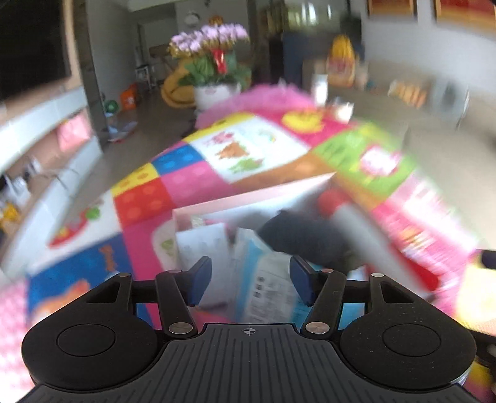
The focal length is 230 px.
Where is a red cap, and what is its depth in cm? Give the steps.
Pixel: (331, 199)
Edges: (318, 210), (344, 191)
Apparent span = √((344 - 318)² + (210 - 191)²) = 32 px
Real span ≈ 3.7 cm
Distance = focal length × real span / apparent span = 230 × 3.7 / 32 = 26.6 cm
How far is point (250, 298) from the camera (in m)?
0.165
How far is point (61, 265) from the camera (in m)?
0.252
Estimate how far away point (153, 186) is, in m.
0.389
